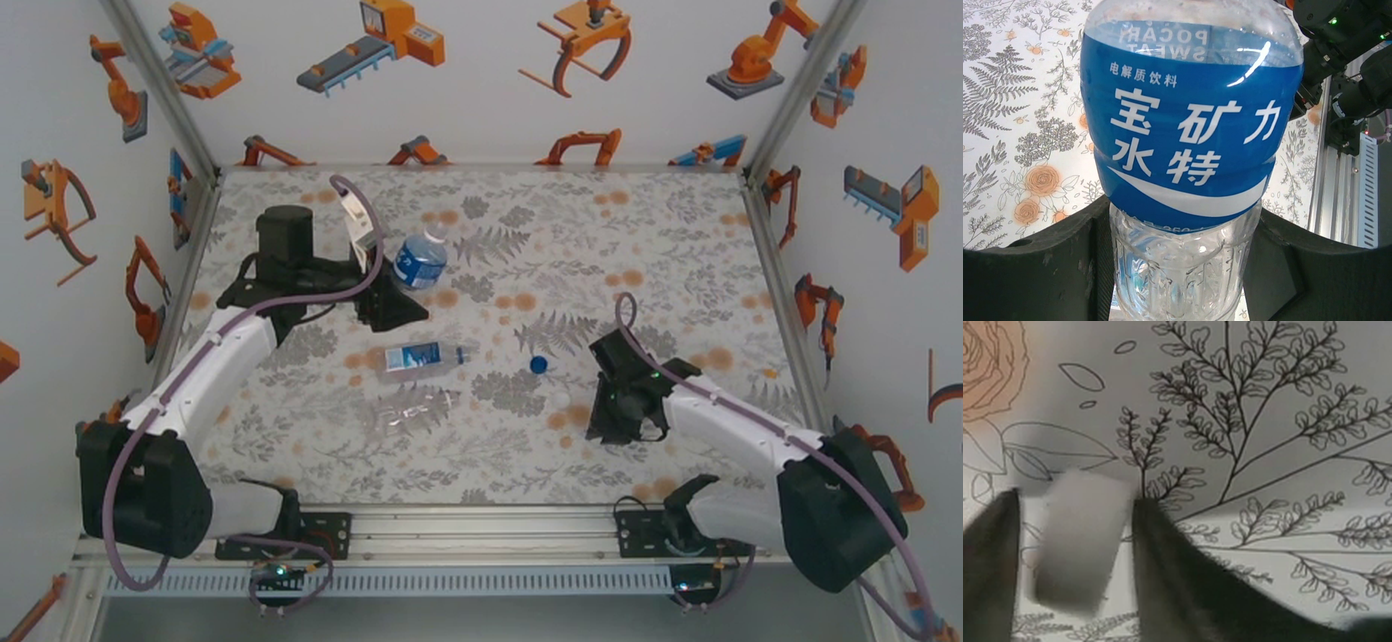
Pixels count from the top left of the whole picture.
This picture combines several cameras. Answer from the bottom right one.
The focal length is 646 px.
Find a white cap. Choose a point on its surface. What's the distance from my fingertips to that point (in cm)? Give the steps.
Where the fingertips would meet: at (1074, 507), depth ≈ 14.9 cm
White cap: at (1076, 544), depth ≈ 13.2 cm
Forward = object depth − fingertip depth = 13.2 − 14.9 = -1.7 cm
Right of the fingertips ≈ 0.1 cm
Down from the fingertips ≈ 0.5 cm
Distance = √(forward² + right² + down²) = √((-1.7)² + 0.1² + 0.5²) = 1.8 cm
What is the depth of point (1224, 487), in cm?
14.0
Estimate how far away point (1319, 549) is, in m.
0.15
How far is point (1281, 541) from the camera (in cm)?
14.7
